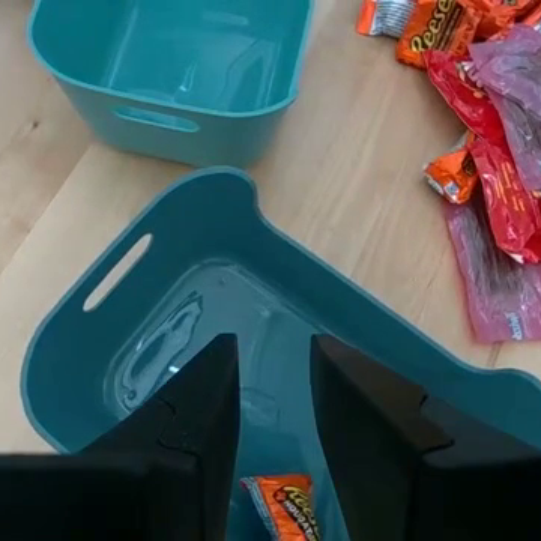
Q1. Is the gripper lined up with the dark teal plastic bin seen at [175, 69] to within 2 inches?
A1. No

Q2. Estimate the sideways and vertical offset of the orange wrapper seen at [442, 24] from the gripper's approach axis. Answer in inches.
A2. Right 5.2 inches, up 4.1 inches

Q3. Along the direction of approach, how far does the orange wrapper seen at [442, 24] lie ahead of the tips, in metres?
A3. 0.272 metres

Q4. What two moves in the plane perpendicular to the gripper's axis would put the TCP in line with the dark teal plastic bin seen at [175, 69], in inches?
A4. Left 2.0 inches, up 2.9 inches

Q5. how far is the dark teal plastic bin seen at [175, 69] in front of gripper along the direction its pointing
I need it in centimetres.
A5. 26.5 centimetres

